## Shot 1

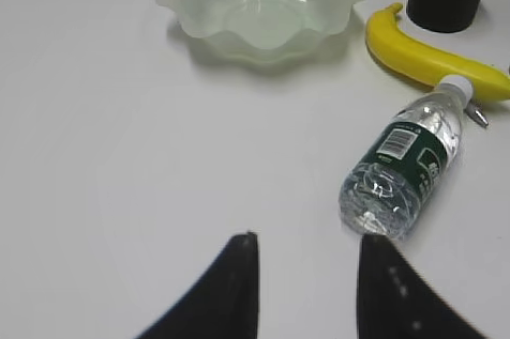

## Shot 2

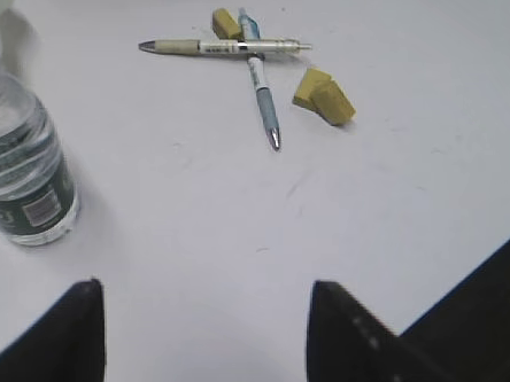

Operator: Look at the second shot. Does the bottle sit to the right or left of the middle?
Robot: left
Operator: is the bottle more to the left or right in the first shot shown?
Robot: right
